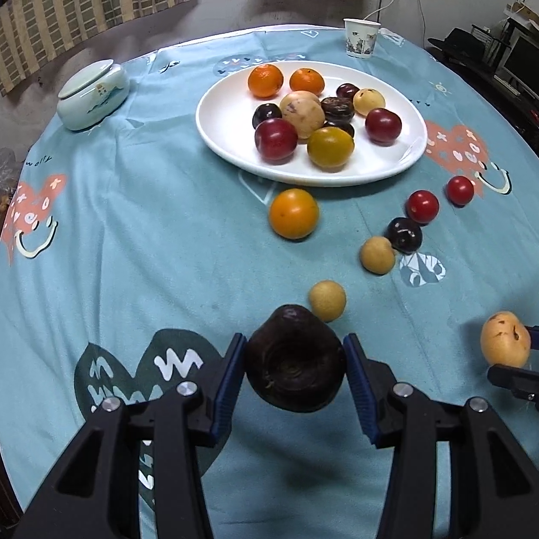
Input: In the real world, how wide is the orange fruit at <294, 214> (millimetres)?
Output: Just about 39 mm.
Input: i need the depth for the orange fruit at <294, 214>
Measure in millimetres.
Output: 187 mm.
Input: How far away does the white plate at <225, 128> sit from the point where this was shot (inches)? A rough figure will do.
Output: 10 in, roughly.
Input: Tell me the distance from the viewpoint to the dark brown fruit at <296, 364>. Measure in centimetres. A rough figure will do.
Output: The camera is 11 cm from the dark brown fruit at <296, 364>.
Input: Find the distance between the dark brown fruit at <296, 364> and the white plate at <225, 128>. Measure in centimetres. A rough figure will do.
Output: Approximately 25 cm.
